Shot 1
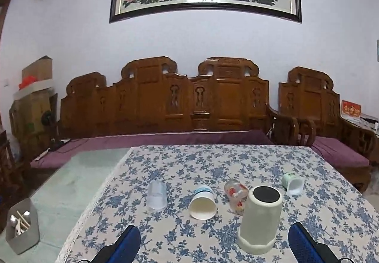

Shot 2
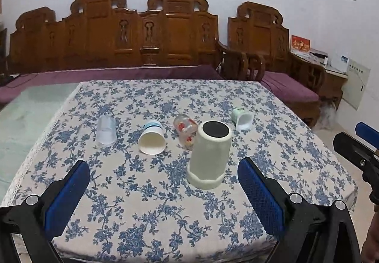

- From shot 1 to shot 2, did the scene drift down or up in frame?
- up
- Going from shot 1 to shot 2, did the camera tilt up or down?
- down
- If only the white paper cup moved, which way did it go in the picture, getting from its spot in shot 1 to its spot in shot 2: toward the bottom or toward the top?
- toward the top
